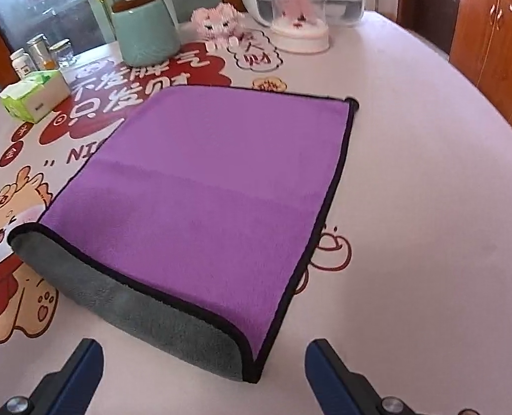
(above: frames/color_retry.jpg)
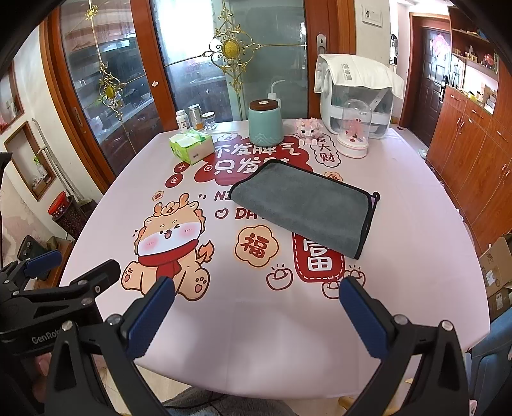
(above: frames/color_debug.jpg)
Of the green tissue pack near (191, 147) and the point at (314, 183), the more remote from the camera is the green tissue pack near (191, 147).
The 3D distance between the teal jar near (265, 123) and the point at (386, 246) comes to 454 mm.
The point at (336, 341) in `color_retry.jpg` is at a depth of 209 mm.
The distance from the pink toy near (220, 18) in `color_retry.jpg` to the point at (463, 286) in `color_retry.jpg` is 536 mm.
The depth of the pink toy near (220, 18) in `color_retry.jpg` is 477 mm.
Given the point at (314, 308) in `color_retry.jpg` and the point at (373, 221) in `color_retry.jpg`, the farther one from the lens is the point at (373, 221) in `color_retry.jpg`.
